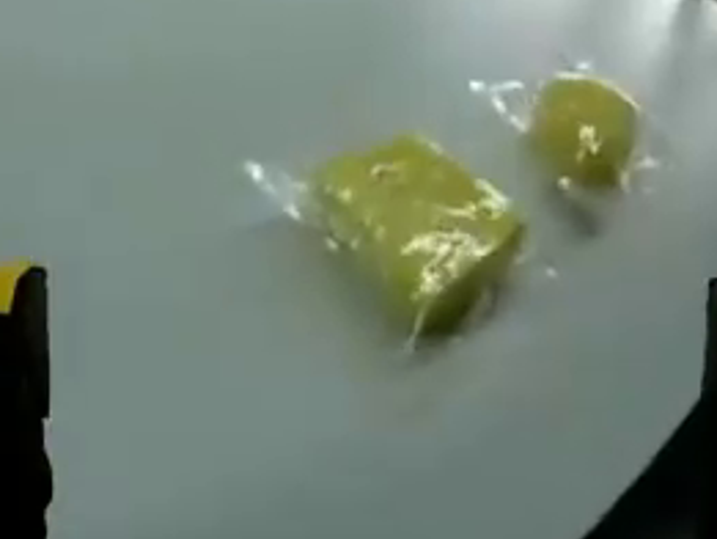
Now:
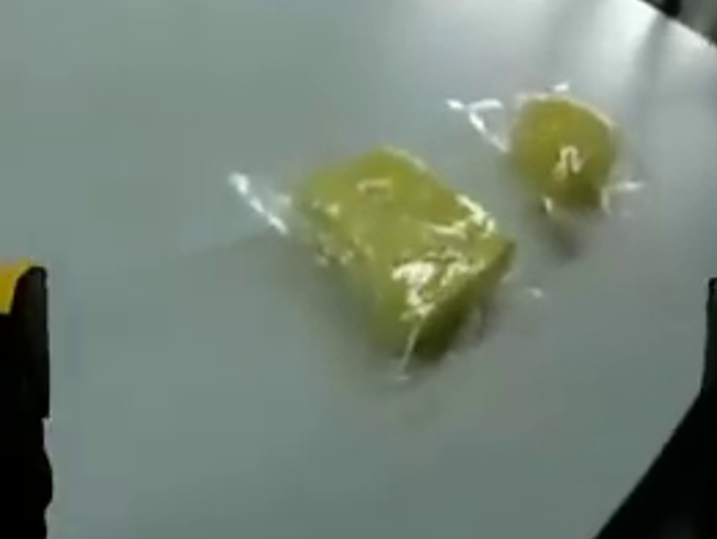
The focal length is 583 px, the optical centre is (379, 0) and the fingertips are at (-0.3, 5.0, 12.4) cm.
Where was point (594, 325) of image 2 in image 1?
[608, 305]
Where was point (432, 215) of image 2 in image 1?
[445, 198]
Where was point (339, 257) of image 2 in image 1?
[349, 241]
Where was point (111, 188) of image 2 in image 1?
[129, 180]
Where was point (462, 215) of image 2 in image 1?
[476, 198]
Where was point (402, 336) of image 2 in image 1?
[410, 319]
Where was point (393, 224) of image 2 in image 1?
[404, 207]
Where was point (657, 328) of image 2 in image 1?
[671, 309]
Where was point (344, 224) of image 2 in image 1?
[355, 208]
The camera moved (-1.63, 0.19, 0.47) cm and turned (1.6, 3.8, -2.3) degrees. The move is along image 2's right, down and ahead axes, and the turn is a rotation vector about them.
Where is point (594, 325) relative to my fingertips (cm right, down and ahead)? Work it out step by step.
Match in image 1: (608, 305)
Lens distortion: noticeable, but triangulation still works here
Corrected for the turn = (608, 305) rotated by (-1.6, -3.8, 2.3) degrees = (555, 327)
Shift in x = 555 − 594 = -39 px
Pixels from centre = 555 − 379 = 176 px
Depth = (focal length × move right − pixels from centre × move ahead) / shift = (583 × (-1.63) − 176 × 0.47) / (-39) = (-950.29 − 82.72) / (-39) = -1033.01 / (-39) = 26.5 cm
Right of the camera ≈ 11.7 cm
Down from the camera ≈ 17.7 cm
From the fingertips = (right, down, depth) − fingertips = (11.7, 17.7, 26.5) − (-0.3, 5.0, 12.4) = (12.0, 12.7, 14.1) cm
Would the fingertips close on that exact spot? no
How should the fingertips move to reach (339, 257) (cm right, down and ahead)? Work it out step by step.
Match in image 1: (349, 241)
Lens distortion: noticeable, but triangulation still works here
Corrected for the turn = (349, 241) rotated by (-1.6, -3.8, 2.3) degrees = (299, 260)
Shift in x = 299 − 339 = -40 px
Pixels from centre = 299 − 379 = -80 px
Depth = (focal length × move right − pixels from centre × move ahead) / shift = (583 × (-1.63) − (-80) × 0.47) / (-40) = (-950.29 − (-37.6)) / (-40) = -912.69 / (-40) = 22.8 cm
Right of the camera ≈ -1.7 cm
Down from the camera ≈ 10.8 cm
From the fingertips = (right, down, depth) − fingertips = (-1.7, 10.8, 22.8) − (-0.3, 5.0, 12.4) = (-1.4, 5.8, 10.4) cm
Would the fingertips close on that exact spot? no
